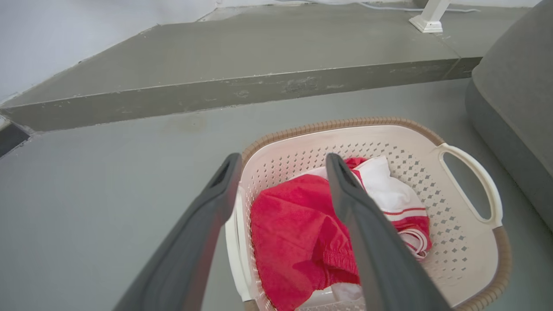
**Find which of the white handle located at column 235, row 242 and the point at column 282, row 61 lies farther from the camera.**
The point at column 282, row 61.

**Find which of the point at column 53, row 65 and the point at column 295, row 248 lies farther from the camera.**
The point at column 53, row 65.

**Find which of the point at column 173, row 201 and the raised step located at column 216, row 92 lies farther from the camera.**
The raised step located at column 216, row 92.

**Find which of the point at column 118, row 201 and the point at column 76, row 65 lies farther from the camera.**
The point at column 76, row 65.

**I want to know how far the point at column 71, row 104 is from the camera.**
394 millimetres.

